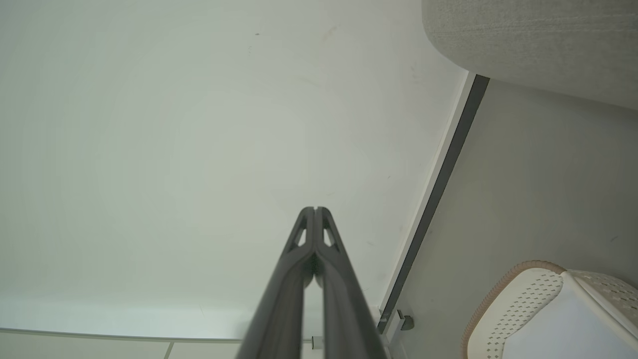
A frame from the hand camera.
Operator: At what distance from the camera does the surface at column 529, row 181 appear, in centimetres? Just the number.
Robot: 50.7
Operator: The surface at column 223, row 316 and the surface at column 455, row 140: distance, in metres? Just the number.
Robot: 1.136
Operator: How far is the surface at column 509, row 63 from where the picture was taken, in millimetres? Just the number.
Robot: 242
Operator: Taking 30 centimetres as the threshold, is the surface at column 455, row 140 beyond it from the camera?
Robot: yep
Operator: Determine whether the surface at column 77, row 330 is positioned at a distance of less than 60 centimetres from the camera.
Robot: nope
